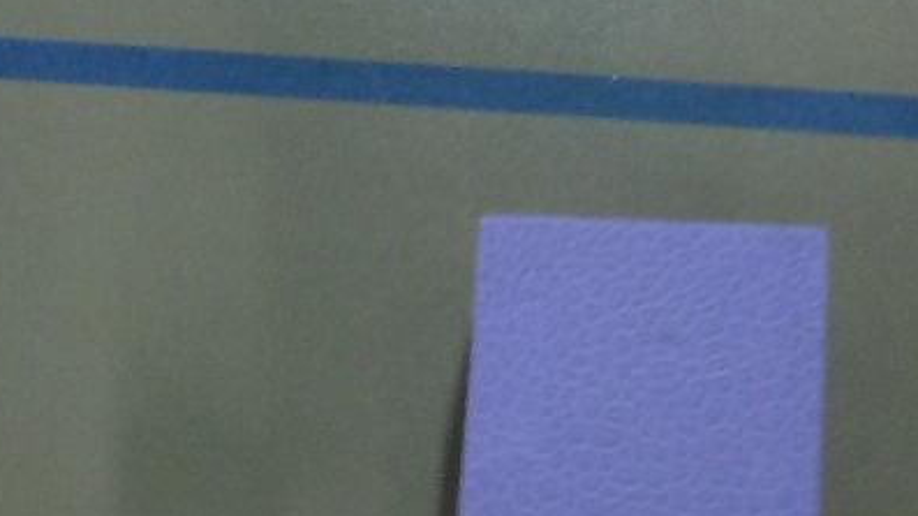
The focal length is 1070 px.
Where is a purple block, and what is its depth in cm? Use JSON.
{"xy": [643, 399], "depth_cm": 18.3}
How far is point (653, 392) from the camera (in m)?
0.18
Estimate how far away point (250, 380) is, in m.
0.25
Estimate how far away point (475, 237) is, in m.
0.25
